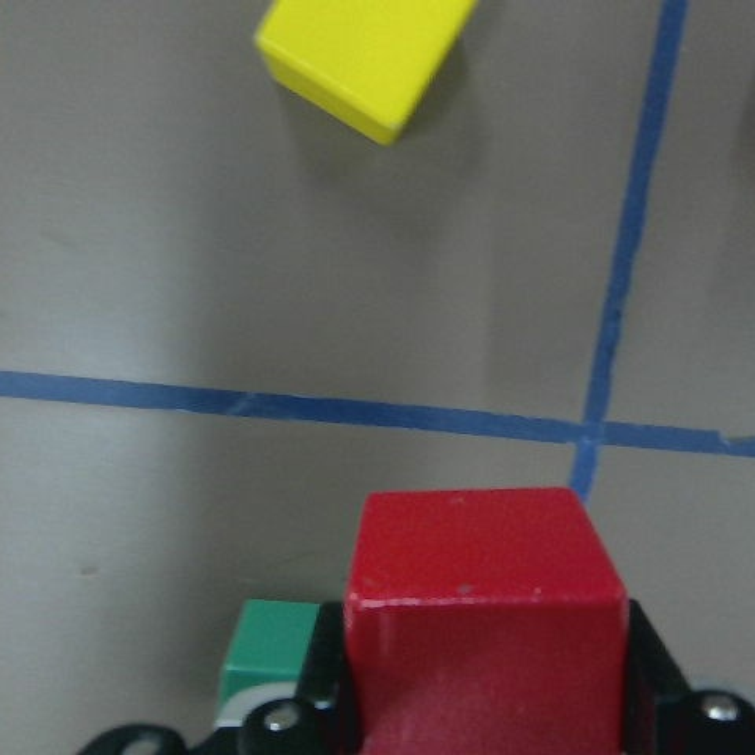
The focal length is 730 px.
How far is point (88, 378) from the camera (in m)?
0.28
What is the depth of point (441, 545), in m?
0.14
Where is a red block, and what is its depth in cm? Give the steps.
Pixel: (486, 606)
Edges: (346, 622), (626, 622)
Apparent size = 626 - 346 = 280 px
Actual size ~ 4.8 cm
Depth = focal length * actual size / apparent size = 730 * 4.8 / 280 = 12.5 cm
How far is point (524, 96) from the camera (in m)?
0.28
